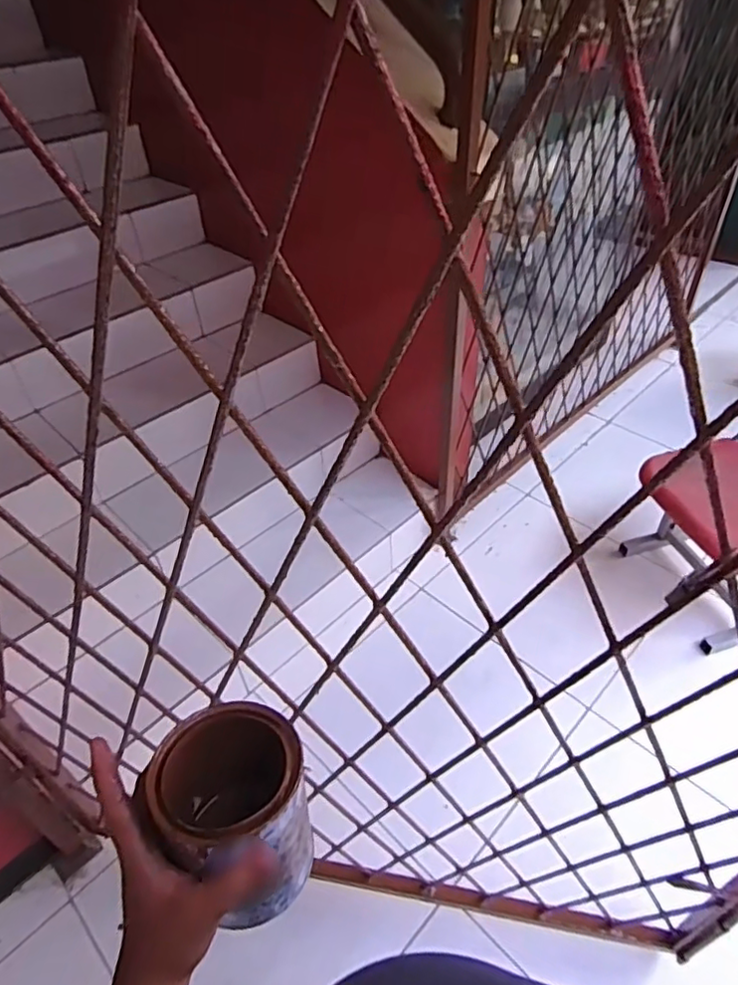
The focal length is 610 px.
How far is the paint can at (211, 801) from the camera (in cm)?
44.3
